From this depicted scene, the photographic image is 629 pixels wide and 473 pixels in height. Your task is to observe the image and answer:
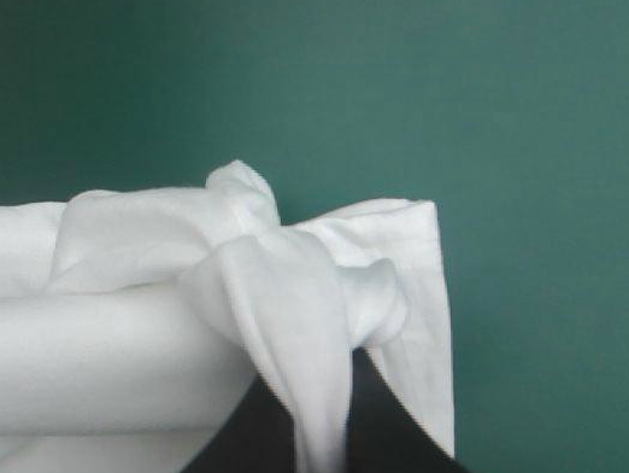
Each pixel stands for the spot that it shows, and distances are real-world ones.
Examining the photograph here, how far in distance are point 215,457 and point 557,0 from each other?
184 mm

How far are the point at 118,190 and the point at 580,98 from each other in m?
0.156

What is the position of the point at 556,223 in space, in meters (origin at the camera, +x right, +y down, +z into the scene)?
(0.078, -0.004, 0.196)

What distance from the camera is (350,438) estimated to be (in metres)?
0.086

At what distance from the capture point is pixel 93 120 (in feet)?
0.669

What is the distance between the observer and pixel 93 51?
0.672 feet

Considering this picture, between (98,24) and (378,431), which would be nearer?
(378,431)

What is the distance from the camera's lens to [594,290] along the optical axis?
0.195 metres

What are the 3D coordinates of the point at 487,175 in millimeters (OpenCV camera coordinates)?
(57, -20, 197)

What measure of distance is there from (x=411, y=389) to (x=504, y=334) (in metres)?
0.038

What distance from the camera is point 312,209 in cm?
20.0

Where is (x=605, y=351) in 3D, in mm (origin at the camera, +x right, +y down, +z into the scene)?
(93, 37, 194)

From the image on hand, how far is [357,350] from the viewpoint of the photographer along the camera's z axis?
11.5cm

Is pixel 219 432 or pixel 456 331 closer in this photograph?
pixel 219 432

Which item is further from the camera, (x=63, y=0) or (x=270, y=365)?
(x=63, y=0)

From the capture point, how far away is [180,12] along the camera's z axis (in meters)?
0.204

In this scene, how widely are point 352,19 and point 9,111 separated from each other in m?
0.122

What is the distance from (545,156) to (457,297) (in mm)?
54

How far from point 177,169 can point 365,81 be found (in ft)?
0.230

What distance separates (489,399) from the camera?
196 mm

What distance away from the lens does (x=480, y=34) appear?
0.652ft
